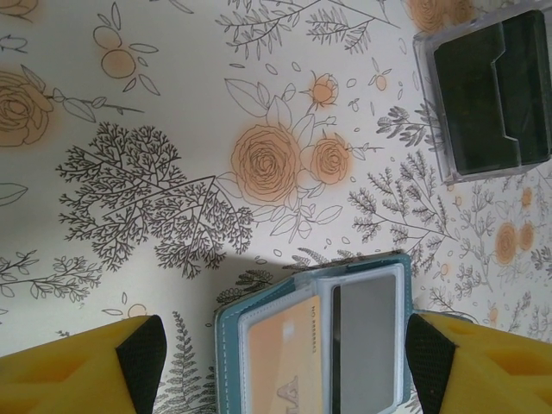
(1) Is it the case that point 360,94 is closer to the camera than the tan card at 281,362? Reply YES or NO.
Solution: NO
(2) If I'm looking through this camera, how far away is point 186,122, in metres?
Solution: about 0.149 metres
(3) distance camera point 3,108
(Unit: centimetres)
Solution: about 11.5 centimetres
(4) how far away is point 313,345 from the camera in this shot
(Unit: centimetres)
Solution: about 17.4 centimetres
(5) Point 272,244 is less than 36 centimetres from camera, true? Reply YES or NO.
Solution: YES
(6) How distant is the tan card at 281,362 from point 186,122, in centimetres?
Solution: about 11.7 centimetres
